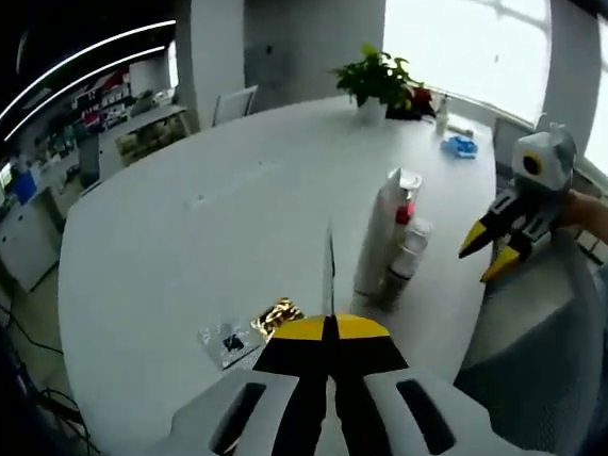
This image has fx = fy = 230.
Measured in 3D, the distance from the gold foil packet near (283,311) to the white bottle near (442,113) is 169.0 cm.
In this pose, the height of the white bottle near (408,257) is 11.9 cm.
